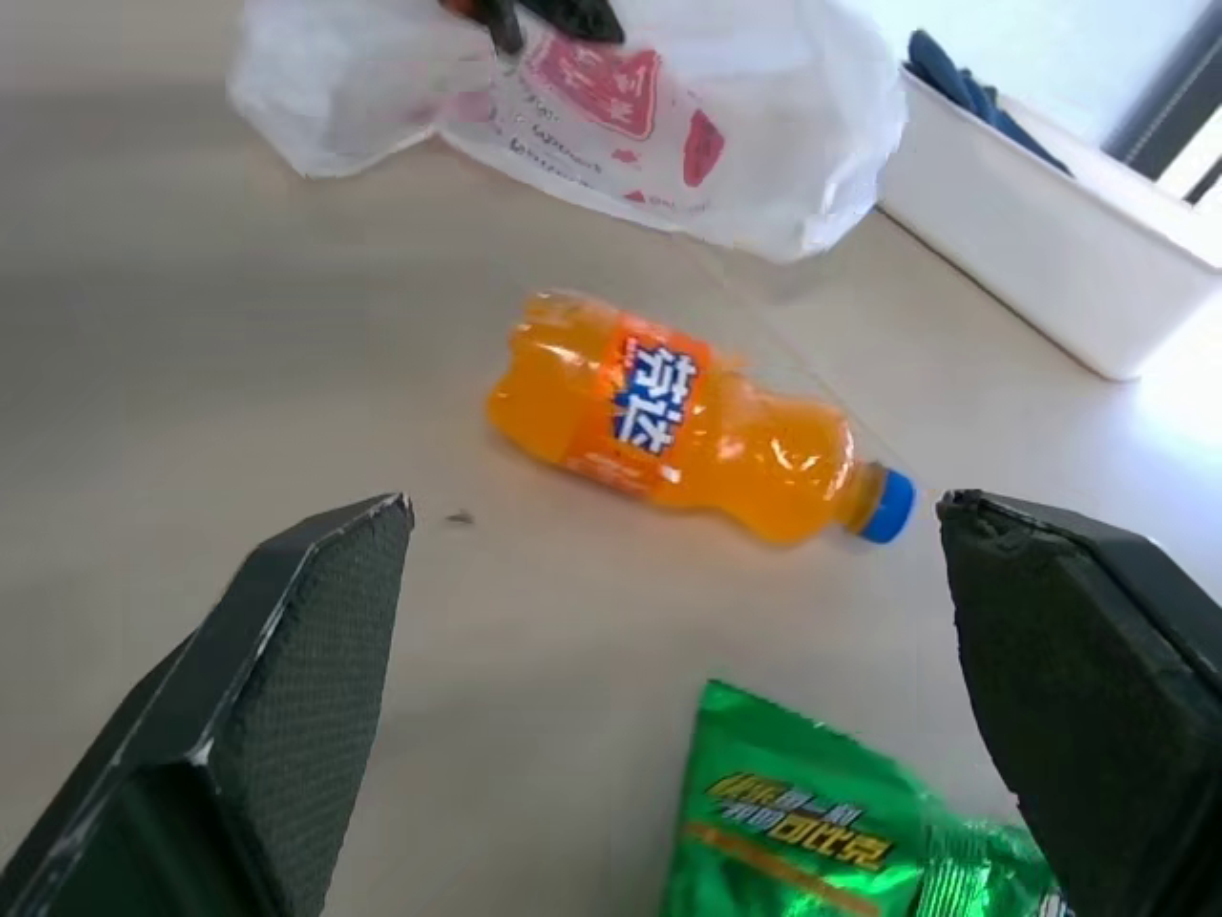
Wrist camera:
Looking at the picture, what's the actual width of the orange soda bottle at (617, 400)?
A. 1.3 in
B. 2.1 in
B
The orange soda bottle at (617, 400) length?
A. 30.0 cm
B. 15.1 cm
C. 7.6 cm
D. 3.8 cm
B
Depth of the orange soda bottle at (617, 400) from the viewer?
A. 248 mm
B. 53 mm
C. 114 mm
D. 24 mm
A
